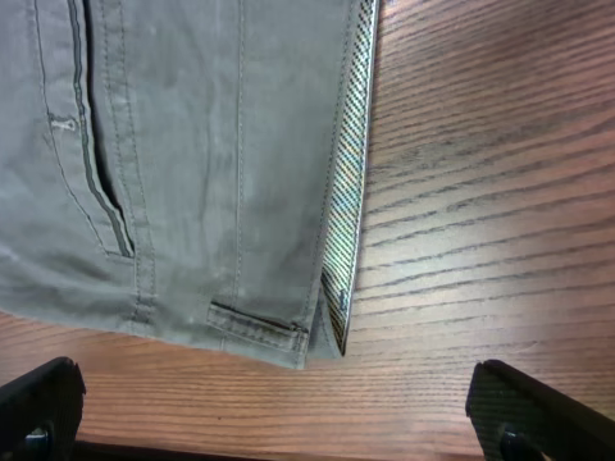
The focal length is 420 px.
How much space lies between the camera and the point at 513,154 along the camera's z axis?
16.1 centimetres

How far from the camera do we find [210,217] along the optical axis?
0.195 meters

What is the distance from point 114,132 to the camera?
0.189 m

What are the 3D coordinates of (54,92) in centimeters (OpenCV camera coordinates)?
(-11.9, -6.5, 18.6)

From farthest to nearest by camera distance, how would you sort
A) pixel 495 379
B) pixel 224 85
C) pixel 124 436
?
1. pixel 124 436
2. pixel 224 85
3. pixel 495 379

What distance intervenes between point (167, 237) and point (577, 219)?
178 mm

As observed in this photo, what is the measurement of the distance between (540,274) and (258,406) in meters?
0.185

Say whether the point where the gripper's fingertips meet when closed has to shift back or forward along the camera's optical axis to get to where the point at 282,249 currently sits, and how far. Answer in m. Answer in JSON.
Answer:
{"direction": "forward", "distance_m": 0.100}

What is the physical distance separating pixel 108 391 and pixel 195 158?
22.8cm

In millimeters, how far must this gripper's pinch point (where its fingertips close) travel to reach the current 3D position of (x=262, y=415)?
203

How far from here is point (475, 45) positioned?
0.482ft

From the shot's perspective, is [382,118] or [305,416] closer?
[382,118]

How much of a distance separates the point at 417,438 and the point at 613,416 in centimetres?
9.6

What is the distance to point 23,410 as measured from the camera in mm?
70

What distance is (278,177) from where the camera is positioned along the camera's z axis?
0.590 ft

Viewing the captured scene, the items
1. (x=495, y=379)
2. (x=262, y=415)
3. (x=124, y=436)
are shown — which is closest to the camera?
(x=495, y=379)

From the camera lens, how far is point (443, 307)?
0.200 metres

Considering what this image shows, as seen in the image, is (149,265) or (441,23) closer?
(441,23)

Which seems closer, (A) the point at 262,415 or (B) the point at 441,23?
(B) the point at 441,23

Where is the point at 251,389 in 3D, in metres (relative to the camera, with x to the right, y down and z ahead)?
(-0.036, 0.103, 0.265)

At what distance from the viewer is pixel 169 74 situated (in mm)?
173

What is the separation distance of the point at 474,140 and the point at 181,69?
121 millimetres

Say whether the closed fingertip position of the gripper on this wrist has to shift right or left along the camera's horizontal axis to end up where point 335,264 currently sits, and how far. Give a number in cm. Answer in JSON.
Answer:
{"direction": "right", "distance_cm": 2.0}

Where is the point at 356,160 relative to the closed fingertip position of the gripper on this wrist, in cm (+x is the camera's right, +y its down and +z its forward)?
(2.7, -6.3, 7.8)

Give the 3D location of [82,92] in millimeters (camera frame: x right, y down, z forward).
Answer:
(-103, -63, 182)

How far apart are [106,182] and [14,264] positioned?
0.099 metres

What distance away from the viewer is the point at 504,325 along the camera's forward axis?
19.6 centimetres
